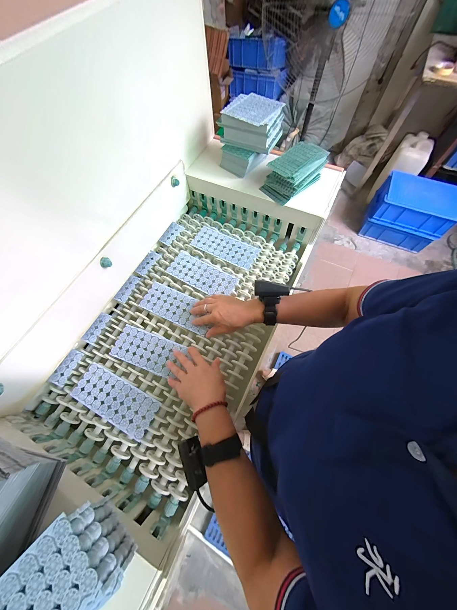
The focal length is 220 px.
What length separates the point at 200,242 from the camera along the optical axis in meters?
0.640

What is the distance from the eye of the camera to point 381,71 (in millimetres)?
1519

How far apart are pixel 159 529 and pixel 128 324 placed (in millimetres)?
401

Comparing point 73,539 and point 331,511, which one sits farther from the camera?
point 73,539

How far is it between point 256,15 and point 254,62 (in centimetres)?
24.8

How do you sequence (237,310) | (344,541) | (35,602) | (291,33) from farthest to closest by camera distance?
1. (291,33)
2. (237,310)
3. (35,602)
4. (344,541)

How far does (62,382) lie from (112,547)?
36.2 cm

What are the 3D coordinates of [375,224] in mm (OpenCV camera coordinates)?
(1133, -622, 1665)

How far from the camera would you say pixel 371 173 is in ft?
6.217

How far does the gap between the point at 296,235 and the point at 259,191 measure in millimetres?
162

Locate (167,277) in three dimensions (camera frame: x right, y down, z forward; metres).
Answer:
(-0.169, -0.076, 0.600)

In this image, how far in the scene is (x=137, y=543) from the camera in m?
0.312

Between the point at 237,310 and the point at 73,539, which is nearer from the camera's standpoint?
the point at 73,539

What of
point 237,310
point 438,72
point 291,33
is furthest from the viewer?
point 291,33

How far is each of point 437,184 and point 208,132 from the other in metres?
1.718

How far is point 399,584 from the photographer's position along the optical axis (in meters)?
0.132

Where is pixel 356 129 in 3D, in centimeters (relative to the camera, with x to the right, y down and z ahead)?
(118.3, -162.5, 200.2)

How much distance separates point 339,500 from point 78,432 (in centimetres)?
52.2

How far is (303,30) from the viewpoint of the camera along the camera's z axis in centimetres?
149.8

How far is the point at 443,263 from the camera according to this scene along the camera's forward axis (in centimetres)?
168.2

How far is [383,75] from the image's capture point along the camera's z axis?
156.3 cm

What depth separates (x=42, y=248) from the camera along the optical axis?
58.9cm

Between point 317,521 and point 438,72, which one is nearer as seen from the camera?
point 317,521
